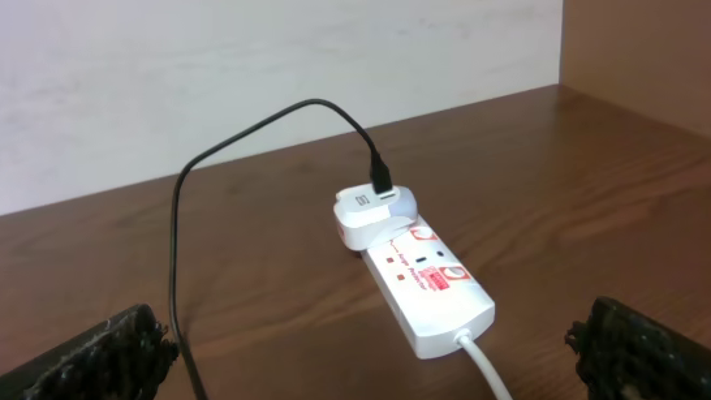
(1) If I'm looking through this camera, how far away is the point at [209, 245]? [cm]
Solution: About 43.9 cm
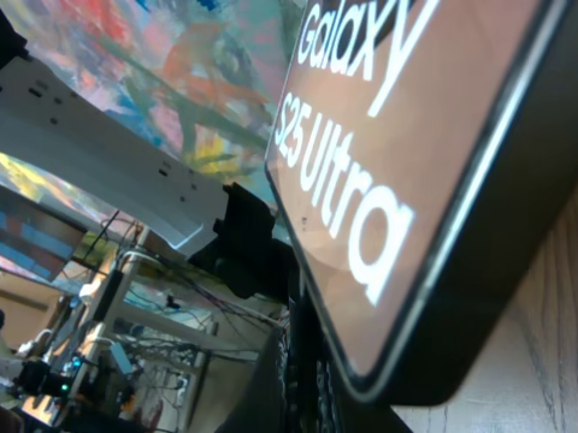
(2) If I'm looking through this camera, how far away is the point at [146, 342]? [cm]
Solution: About 217.7 cm
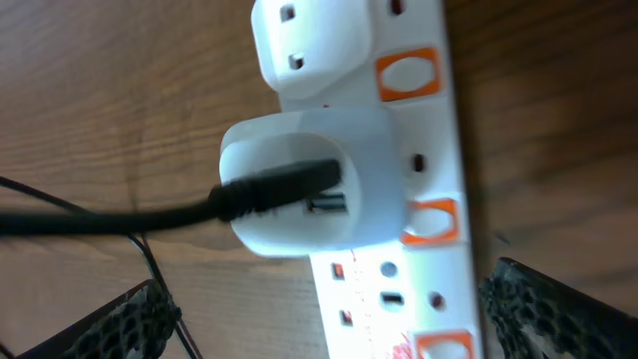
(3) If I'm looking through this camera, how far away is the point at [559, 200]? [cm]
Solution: About 12.4 cm
